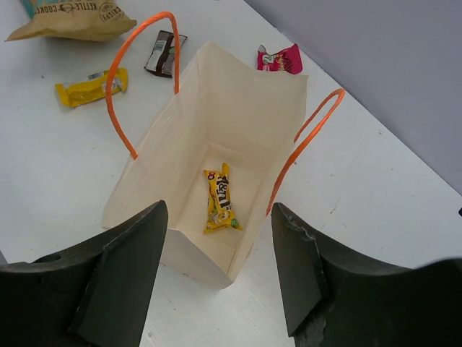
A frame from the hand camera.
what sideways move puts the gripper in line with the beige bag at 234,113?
right: 0.4 in
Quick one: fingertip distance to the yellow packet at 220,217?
~12.5 in
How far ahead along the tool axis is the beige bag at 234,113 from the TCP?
~8.5 in
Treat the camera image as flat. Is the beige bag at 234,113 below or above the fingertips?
above
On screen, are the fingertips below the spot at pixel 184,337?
no
